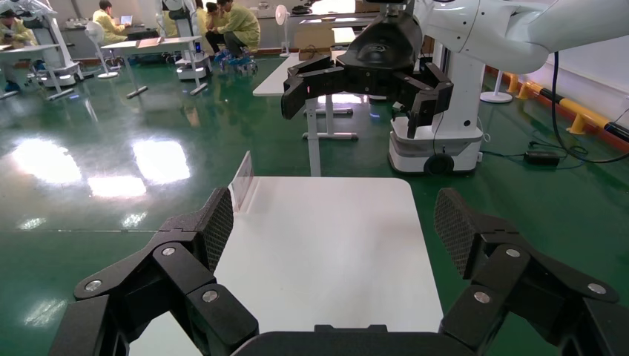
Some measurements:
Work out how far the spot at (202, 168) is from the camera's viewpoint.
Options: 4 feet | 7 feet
7 feet
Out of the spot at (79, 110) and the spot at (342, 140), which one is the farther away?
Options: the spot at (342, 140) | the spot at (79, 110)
the spot at (79, 110)
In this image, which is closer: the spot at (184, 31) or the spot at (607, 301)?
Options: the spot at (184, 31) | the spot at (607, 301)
the spot at (607, 301)
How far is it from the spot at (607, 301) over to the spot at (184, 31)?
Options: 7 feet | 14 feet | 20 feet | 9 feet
14 feet
